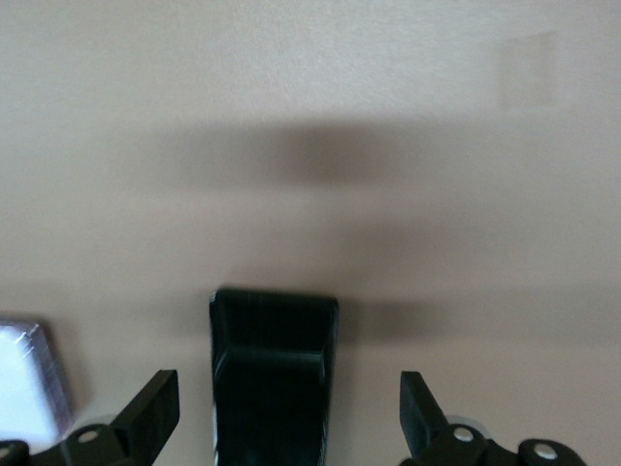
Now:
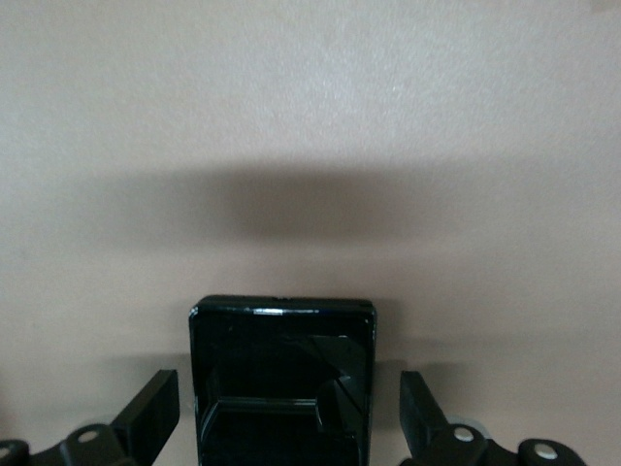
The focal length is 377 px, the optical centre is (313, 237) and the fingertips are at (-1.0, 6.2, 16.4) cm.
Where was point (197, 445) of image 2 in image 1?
[212, 379]
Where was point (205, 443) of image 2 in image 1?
[217, 380]
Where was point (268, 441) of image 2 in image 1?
[259, 382]
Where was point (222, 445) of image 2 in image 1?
[229, 385]
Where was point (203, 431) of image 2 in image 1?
[216, 370]
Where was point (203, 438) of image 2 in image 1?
[216, 376]
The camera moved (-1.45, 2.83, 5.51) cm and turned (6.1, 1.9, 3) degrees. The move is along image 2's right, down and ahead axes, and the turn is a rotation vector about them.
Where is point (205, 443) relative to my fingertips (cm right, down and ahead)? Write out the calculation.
In image 1: (217, 380)
Lens distortion: small
With the camera's turn undone = (217, 380) rotated by (-6.1, -1.9, -3) degrees = (208, 435)
Parallax in y = 435 − 443 = -8 px, too small to triangulate
Depth ≈ 14.6 cm
Right of the camera = (x − centre x) × depth ÷ focal length = (205 − 313) × 14.6 ÷ 377 = -4.2 cm
Down from the camera = (y − centre y) × depth ÷ focal length = (443 − 237) × 14.6 ÷ 377 = 8.0 cm
From the fingertips = (right, down, depth) − fingertips = (-4.2, 8.0, 14.6) − (-1.0, 6.2, 16.4) = (-3.2, 1.8, -1.8) cm
Between the fingers? maybe
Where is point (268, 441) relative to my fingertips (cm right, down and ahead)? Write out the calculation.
In image 1: (259, 382)
Lens distortion: small, but the point shifts too little to triangulate reliably
Depth ≈ 14.4 cm
Right of the camera = (x − centre x) × depth ÷ focal length = (268 − 313) × 14.4 ÷ 377 = -1.7 cm
Down from the camera = (y − centre y) × depth ÷ focal length = (441 − 237) × 14.4 ÷ 377 = 7.8 cm
From the fingertips = (right, down, depth) − fingertips = (-1.7, 7.8, 14.4) − (-1.0, 6.2, 16.4) = (-0.7, 1.6, -2.0) cm
Between the fingers? maybe
